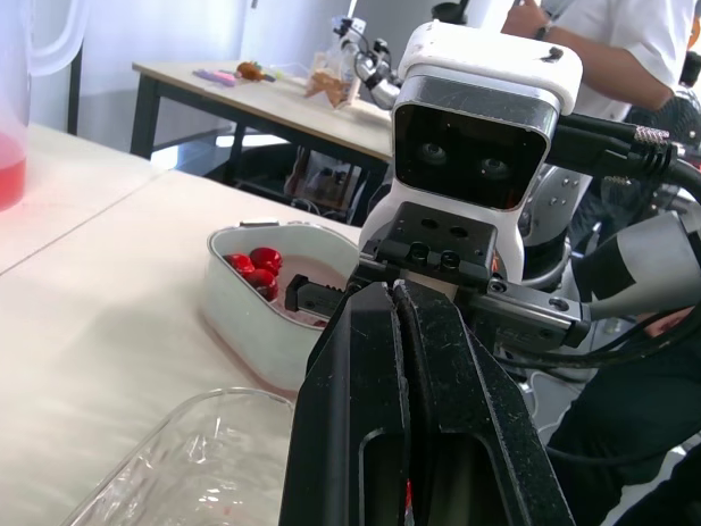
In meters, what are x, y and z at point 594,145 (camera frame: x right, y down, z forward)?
(0.066, -0.032, 0.120)

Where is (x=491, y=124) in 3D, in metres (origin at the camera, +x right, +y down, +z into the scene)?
(0.034, -0.034, 0.109)

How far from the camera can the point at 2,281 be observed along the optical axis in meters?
0.348

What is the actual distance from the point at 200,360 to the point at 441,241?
258 millimetres

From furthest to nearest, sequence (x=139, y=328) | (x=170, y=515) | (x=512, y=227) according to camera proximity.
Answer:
(x=139, y=328), (x=170, y=515), (x=512, y=227)

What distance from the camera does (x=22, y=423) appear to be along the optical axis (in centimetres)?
25.1

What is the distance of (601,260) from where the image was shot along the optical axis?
0.272 m

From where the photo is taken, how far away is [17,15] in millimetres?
379

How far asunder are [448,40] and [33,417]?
0.960 ft

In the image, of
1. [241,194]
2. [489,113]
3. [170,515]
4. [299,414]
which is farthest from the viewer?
[241,194]

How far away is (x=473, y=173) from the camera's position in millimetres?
130

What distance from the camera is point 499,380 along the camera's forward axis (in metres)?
0.066

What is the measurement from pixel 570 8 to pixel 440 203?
1.032 m

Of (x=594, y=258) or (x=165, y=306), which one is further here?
(x=165, y=306)

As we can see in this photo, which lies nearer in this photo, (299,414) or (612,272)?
(299,414)

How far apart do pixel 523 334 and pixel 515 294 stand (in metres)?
0.013

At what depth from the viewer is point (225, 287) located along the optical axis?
33.4 cm

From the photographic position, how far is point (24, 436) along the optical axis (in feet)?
0.804

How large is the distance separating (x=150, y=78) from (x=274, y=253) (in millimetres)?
965

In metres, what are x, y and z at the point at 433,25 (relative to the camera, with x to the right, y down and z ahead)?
(0.022, -0.064, 0.120)

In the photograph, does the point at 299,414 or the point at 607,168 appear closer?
the point at 299,414

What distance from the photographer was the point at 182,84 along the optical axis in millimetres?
1136

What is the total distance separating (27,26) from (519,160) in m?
0.470
